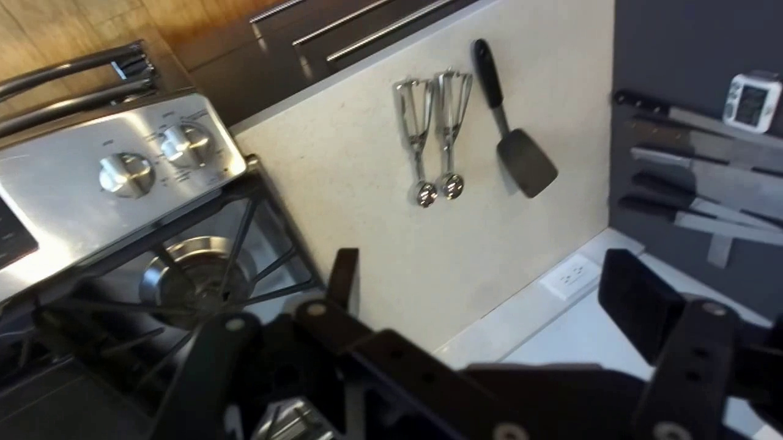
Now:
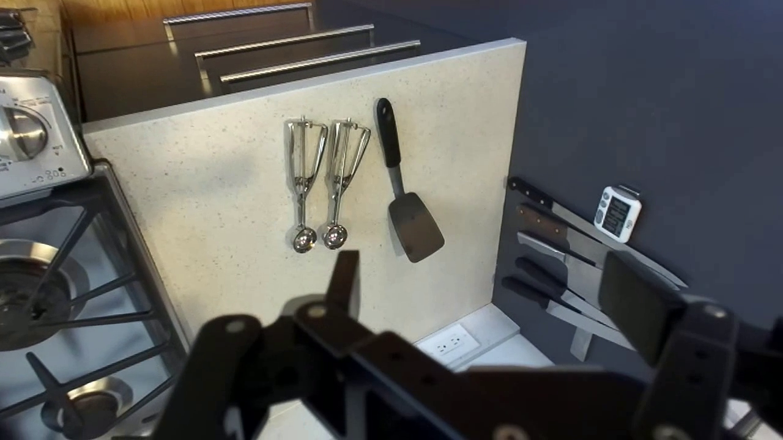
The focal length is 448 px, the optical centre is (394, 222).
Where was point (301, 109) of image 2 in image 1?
[406, 70]
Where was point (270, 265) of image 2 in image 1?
[398, 224]
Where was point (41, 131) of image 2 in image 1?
[207, 139]
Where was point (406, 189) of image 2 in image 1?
[511, 127]
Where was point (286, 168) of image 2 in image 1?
[400, 130]
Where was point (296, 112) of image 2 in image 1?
[402, 74]
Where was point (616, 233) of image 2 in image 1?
[753, 124]
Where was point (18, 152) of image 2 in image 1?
[196, 161]
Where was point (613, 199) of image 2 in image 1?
[745, 88]
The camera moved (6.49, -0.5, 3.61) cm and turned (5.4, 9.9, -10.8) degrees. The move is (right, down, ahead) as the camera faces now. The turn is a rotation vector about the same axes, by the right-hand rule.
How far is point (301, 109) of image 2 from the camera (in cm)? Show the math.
Match in image 1: (406, 70)
Lens distortion: small
With the camera's turn undone = (406, 70) rotated by (-5.4, -9.9, 10.8) degrees = (353, 113)
Parallax in x = 353 - 301 = 52 px
Pixels from centre = 353 - 394 = -41 px
Depth = (focal length * move right - pixels from centre * move ahead) / parallax = (448 * 6.49 - (-41) * 3.61) / 52 = (2907.52 - (-148.01)) / 52 = 3055.53 / 52 = 58.8 cm
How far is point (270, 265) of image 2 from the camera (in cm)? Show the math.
Match in image 1: (398, 224)
Lens distortion: small
With the camera's turn undone = (398, 224) rotated by (-5.4, -9.9, 10.8) degrees = (316, 260)
Parallax in x = 316 - 270 = 46 px
Pixels from centre = 316 - 394 = -78 px
Depth = (focal length * move right - pixels from centre * move ahead) / parallax = (448 * 6.49 - (-78) * 3.61) / 46 = (2907.52 - (-281.58)) / 46 = 3189.1 / 46 = 69.3 cm
